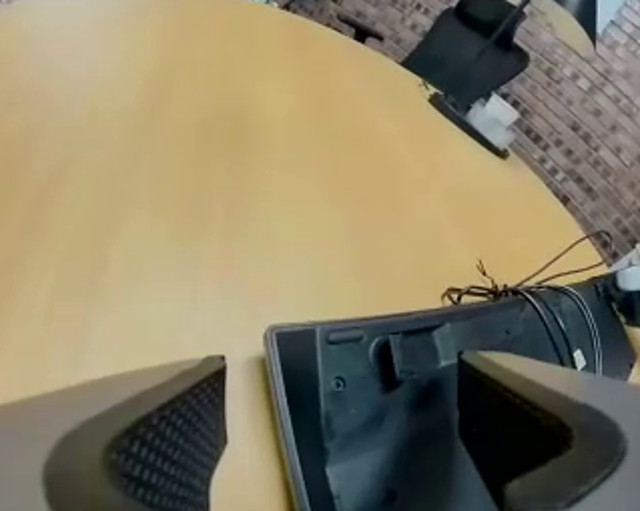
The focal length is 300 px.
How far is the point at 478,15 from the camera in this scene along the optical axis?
0.901 metres

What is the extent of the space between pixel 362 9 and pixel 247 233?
2.196 metres

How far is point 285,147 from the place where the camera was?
0.221 metres

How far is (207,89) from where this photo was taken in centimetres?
22.2

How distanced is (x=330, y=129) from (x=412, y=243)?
0.136 metres

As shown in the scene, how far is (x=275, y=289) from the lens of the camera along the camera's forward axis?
0.484ft

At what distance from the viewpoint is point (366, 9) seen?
1.586 metres

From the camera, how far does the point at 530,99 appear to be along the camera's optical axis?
3.964 feet

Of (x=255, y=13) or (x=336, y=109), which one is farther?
(x=255, y=13)

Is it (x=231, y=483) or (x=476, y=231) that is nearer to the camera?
(x=231, y=483)

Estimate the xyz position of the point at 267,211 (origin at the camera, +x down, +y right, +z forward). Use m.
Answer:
(-0.026, -0.031, 0.175)

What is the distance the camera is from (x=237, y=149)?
0.195 meters

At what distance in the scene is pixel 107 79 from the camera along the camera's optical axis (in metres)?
0.177

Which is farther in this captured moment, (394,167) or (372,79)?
(372,79)

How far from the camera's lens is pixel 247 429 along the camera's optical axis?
115 mm

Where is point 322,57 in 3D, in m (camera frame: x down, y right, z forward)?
(-0.308, 0.000, 0.409)

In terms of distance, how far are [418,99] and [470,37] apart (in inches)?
35.47

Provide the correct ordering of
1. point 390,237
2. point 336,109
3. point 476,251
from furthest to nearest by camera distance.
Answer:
1. point 336,109
2. point 476,251
3. point 390,237

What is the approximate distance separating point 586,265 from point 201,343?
1.864 feet

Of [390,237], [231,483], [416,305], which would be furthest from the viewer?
[390,237]

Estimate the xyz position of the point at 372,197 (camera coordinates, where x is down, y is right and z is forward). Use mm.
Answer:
(-45, 41, 231)

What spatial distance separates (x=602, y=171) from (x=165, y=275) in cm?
179.5

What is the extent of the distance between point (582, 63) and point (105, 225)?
1.825 m
